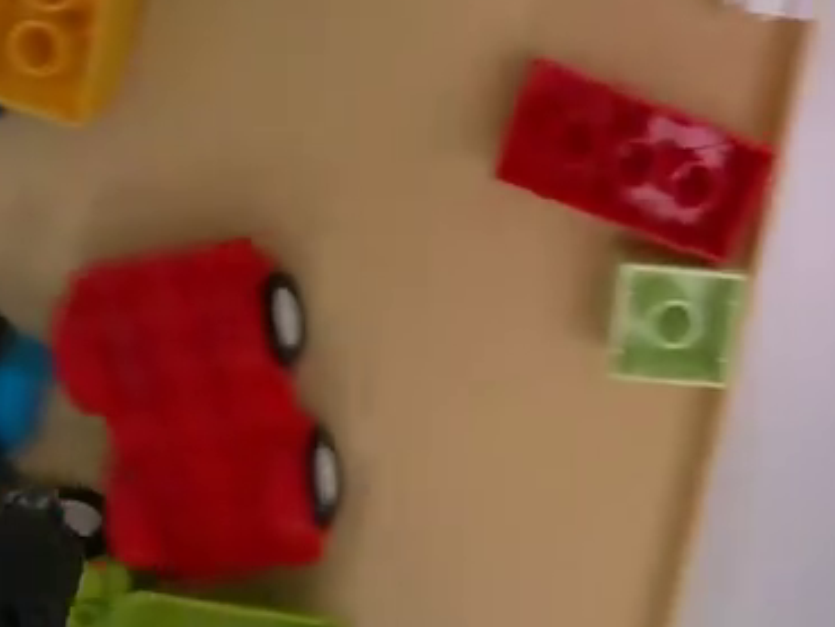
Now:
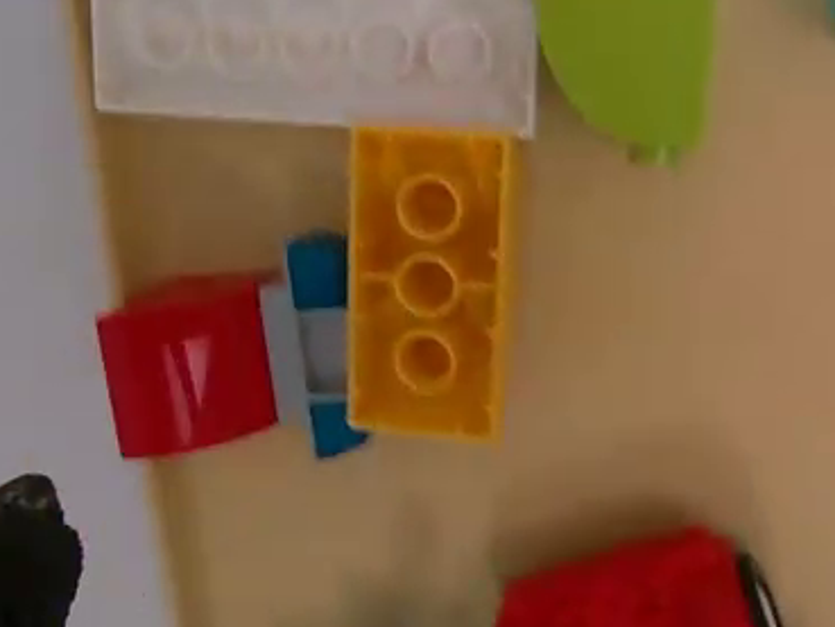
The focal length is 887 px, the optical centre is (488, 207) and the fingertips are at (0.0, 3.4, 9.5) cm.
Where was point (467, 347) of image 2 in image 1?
[75, 45]
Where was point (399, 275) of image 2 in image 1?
out of view
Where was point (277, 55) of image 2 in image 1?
out of view
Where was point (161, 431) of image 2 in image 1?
out of view
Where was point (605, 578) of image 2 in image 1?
[159, 262]
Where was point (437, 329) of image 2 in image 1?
[51, 23]
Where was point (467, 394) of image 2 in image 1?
[68, 83]
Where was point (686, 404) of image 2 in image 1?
[263, 143]
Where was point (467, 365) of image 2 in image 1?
[73, 59]
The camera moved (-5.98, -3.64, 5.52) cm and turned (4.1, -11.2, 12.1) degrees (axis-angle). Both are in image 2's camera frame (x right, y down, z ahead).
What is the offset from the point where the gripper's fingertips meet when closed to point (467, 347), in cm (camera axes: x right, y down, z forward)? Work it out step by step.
In image 1: (75, 45)
Lens distortion: small
With the camera's turn undone = (75, 45) rotated by (-4.1, 11.2, -12.1) degrees = (256, 184)
Disparity in x = 256 − 467 = -211 px
Pixels from centre = 256 − 488 = -232 px
Depth = (focal length × move right − pixels from centre × move ahead) / disparity = (887 × (-5.98) − (-232) × 5.52) / (-211) = (-5304.26 − (-1280.64)) / (-211) = -4023.62 / (-211) = 19.1 cm
Right of the camera = (x − centre x) × depth / focal length = (467 − 488) × 19.1 / 887 = -0.5 cm
Down from the camera = (y − centre y) × depth / focal length = (347 − 207) × 19.1 / 887 = 3.0 cm
Offset = (right, down, depth) − fingertips = (-0.5, 3.0, 19.1) − (0.0, 3.4, 9.5) = (-0.5, -0.4, 9.6) cm
Would the fingertips close on that exact spot? no
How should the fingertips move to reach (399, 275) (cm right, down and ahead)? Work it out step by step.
In image 1: out of view, so can't triangulate
Estimated depth ≈ 18.2 cm
Right of the camera = (x − centre x) × depth / focal length = (399 − 488) × 18.2 / 887 = -1.8 cm
Down from the camera = (y − centre y) × depth / focal length = (275 − 207) × 18.2 / 887 = 1.4 cm
Offset = (right, down, depth) − fingertips = (-1.8, 1.4, 18.2) − (0.0, 3.4, 9.5) = (-1.8, -2.0, 8.7) cm
Would the fingertips close on that exact spot? no
